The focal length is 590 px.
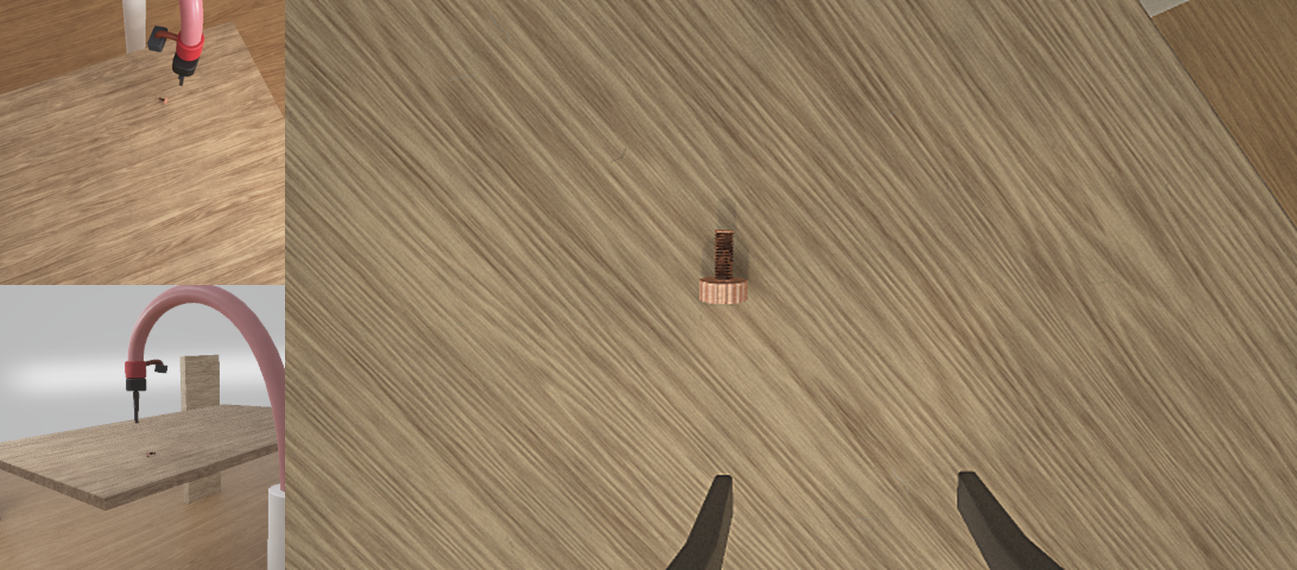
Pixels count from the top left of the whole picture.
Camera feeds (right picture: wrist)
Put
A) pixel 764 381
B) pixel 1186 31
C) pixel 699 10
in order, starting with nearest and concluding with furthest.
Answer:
pixel 699 10
pixel 764 381
pixel 1186 31

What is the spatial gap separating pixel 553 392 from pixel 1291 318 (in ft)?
1.030

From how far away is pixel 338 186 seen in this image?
238 millimetres

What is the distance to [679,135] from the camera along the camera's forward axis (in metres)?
0.236

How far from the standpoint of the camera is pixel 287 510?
26.3 centimetres

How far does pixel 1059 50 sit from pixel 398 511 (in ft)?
1.112

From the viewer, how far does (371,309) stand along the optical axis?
0.247 meters

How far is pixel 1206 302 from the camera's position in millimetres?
249

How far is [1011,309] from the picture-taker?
0.249 meters

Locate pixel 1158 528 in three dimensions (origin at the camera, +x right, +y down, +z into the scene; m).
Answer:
(0.166, 0.110, 0.268)

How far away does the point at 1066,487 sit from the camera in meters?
0.264

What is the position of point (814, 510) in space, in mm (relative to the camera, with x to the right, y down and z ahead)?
(10, 100, 265)

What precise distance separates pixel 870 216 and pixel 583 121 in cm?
12.0

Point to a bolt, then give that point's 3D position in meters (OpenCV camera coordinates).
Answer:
(725,278), at (-0.026, -0.003, 0.233)

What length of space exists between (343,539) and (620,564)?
0.124 metres

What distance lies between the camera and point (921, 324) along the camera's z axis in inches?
9.84

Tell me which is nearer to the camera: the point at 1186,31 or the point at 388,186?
the point at 388,186

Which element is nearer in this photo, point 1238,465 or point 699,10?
point 699,10
